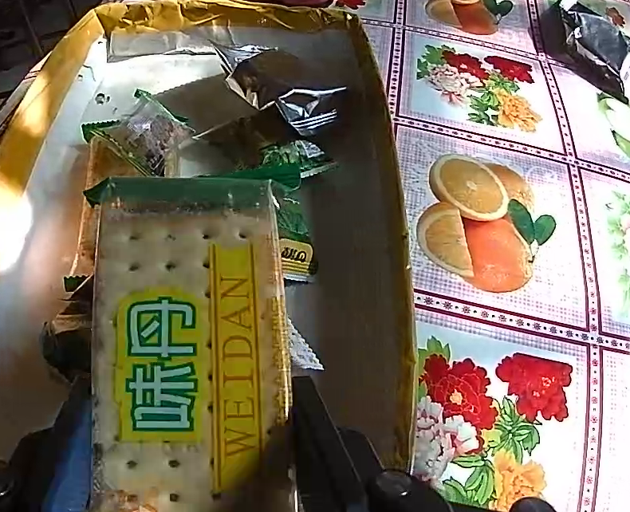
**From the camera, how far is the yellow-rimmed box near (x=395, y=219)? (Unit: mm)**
Around 214 mm

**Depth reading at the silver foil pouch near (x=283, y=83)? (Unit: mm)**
Around 254 mm

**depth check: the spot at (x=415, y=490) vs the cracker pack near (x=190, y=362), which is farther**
The cracker pack near (x=190, y=362)

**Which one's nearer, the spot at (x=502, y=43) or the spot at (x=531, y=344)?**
The spot at (x=531, y=344)

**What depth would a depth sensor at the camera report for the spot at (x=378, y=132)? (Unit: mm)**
Around 248 mm

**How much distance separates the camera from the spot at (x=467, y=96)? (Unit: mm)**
Around 315 mm

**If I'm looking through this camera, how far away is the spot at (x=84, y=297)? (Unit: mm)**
Around 181 mm

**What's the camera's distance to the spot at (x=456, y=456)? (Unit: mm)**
Around 184 mm

